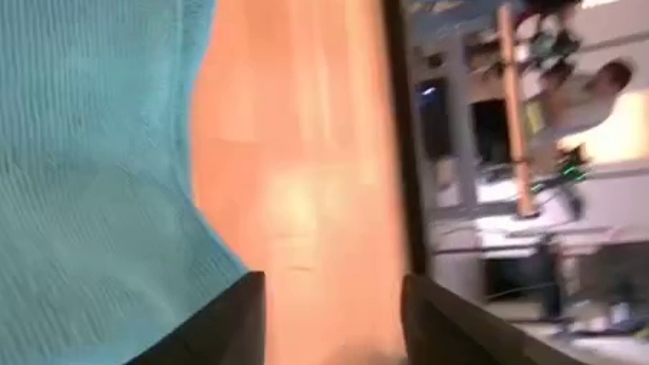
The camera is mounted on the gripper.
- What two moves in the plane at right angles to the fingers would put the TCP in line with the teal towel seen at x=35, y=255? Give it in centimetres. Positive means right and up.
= [-8.1, 0.1]
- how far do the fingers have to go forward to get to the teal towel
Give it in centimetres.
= 1.6
